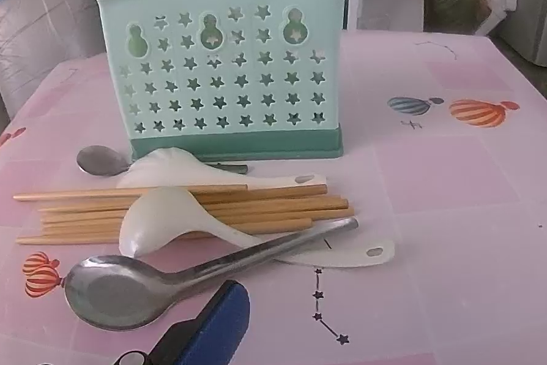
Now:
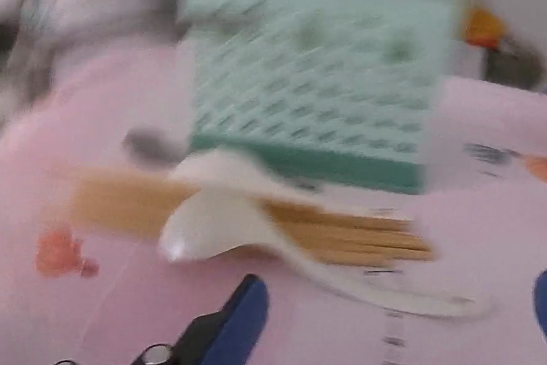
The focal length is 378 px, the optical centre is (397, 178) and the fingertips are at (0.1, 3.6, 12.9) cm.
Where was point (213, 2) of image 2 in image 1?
[122, 22]
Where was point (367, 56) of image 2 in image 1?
[269, 41]
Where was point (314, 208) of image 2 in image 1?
[242, 188]
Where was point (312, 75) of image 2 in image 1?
[224, 68]
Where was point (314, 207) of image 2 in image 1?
[241, 187]
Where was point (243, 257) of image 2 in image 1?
[185, 243]
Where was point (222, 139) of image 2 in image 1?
[159, 139]
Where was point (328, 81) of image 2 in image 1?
[239, 70]
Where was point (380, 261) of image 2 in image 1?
[303, 224]
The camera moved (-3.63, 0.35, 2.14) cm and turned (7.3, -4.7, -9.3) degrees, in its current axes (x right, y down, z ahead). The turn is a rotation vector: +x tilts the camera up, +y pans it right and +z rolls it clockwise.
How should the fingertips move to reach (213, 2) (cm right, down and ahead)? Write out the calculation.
Same point in image 1: (122, 22)
Lens distortion: too large to triangulate
Depth by eye: about 21.0 cm
Right of the camera: about -12.3 cm
Down from the camera: about -11.7 cm
Offset = (right, down, depth) - fingertips = (-12.3, -11.7, 21.0) - (0.1, 3.6, 12.9) = (-12.4, -15.3, 8.1) cm
Is that point where the fingertips would close? no
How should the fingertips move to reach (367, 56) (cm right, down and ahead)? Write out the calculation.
Same point in image 1: (269, 41)
Lens distortion: too large to triangulate
Depth by eye: about 23.7 cm
Right of the camera: about -2.0 cm
Down from the camera: about -7.9 cm
Offset = (right, down, depth) - fingertips = (-2.0, -7.9, 23.7) - (0.1, 3.6, 12.9) = (-2.1, -11.5, 10.8) cm
Is that point where the fingertips would close? no
